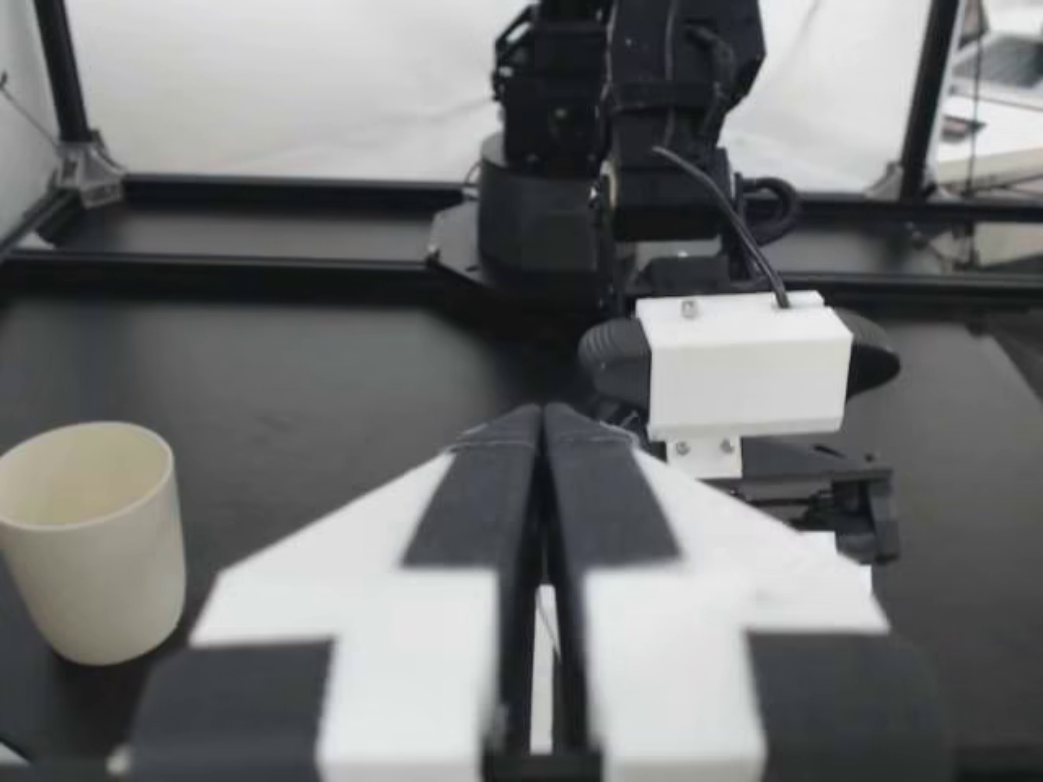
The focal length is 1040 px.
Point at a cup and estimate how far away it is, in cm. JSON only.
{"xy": [90, 538], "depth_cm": 40.9}
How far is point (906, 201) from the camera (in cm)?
85.5
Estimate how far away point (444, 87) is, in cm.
91.9
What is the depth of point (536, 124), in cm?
66.9
